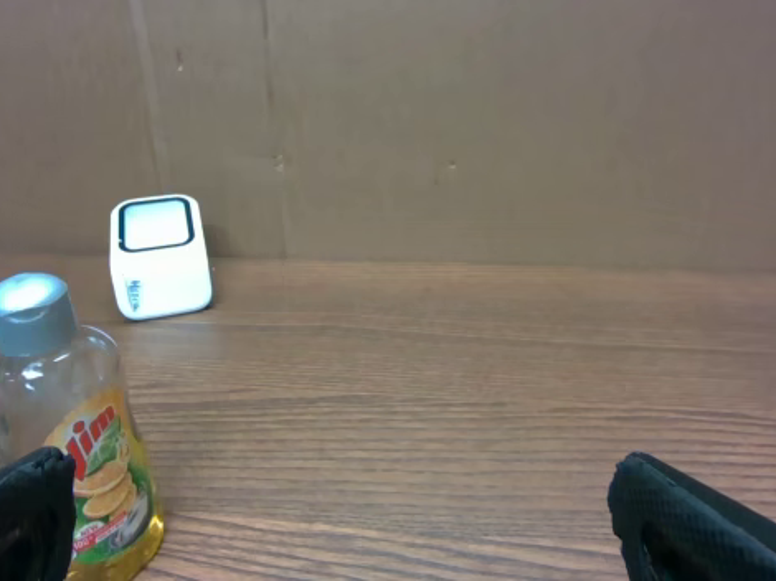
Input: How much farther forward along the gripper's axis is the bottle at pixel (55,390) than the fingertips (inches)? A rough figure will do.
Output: It's 4 in.
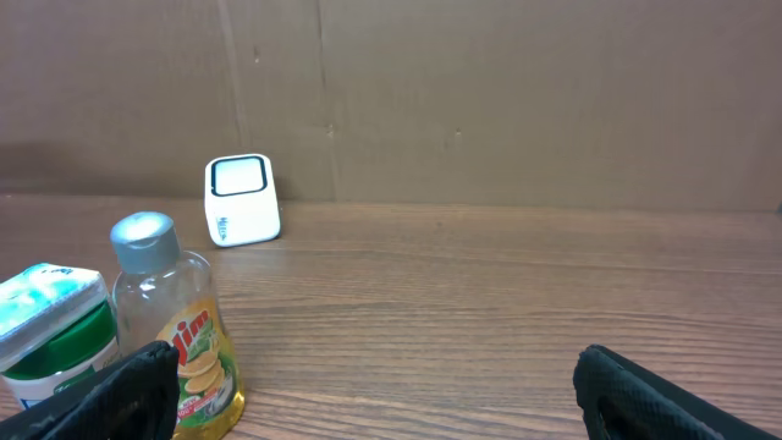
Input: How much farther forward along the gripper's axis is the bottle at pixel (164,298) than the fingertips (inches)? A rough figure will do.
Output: It's 4 in.
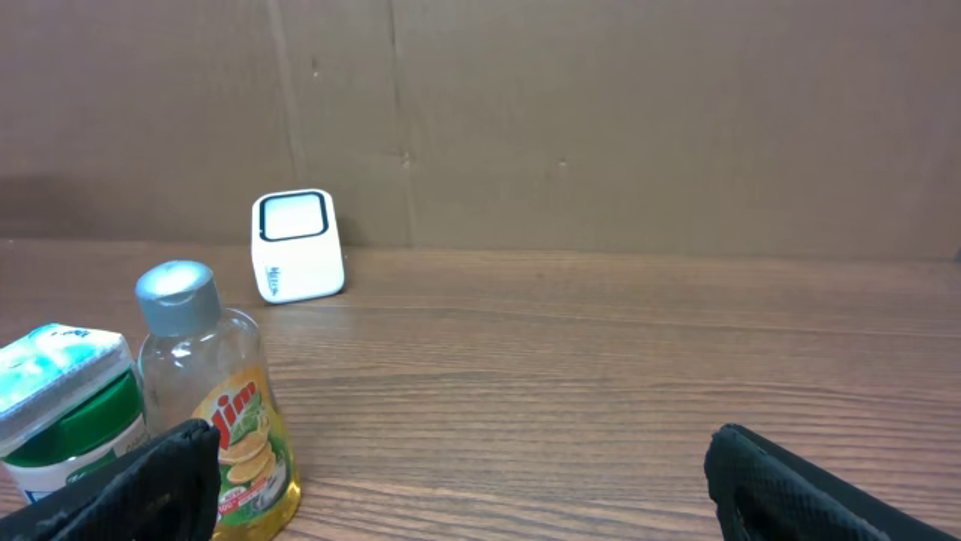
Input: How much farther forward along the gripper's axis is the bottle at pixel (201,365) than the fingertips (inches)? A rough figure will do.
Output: It's 4 in.
